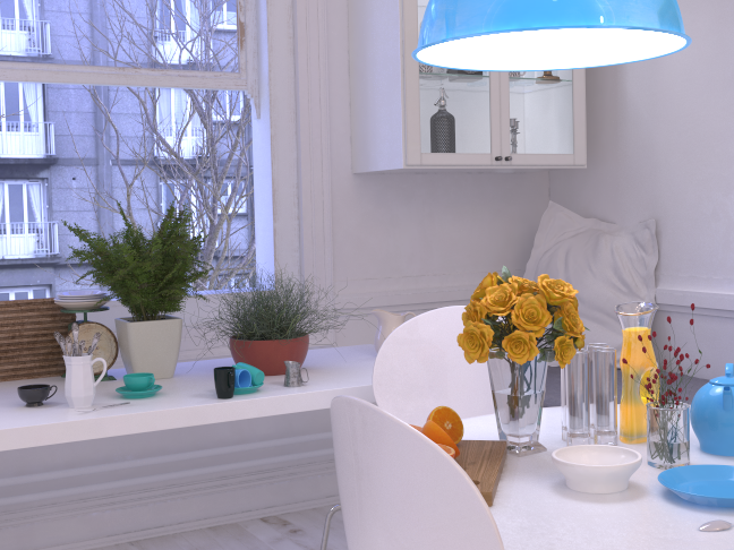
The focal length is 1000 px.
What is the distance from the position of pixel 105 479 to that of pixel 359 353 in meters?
0.97

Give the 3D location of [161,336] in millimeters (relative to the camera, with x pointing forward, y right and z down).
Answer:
(2895, -588, 176)

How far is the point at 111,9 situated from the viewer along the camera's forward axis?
3513mm

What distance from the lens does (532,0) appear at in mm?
1806

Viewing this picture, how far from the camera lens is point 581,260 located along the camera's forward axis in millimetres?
3874

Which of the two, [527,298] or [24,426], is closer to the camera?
[527,298]

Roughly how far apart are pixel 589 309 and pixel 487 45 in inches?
67.5

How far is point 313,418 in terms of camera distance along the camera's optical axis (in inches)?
149

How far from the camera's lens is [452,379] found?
8.43 feet

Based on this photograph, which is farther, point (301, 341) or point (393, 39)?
point (393, 39)

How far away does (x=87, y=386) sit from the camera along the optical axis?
8.25 ft

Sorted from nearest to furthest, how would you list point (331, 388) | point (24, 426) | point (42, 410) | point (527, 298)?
point (527, 298) < point (24, 426) < point (42, 410) < point (331, 388)

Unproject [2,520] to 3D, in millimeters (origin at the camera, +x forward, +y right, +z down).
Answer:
(3275, -1171, 788)

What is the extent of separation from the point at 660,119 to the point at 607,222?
1.58 ft

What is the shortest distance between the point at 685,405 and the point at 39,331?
1965mm

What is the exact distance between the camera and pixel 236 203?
4865mm

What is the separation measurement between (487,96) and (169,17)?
1.18m

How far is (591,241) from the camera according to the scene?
12.8 feet

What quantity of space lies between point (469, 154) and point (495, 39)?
1296mm

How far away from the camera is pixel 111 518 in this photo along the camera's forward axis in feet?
11.3

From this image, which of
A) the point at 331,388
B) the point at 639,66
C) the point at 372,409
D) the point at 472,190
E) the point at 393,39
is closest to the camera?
the point at 372,409

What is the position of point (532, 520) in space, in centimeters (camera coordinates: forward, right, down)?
(149, 25, 36)

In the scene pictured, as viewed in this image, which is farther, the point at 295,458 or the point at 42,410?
the point at 295,458
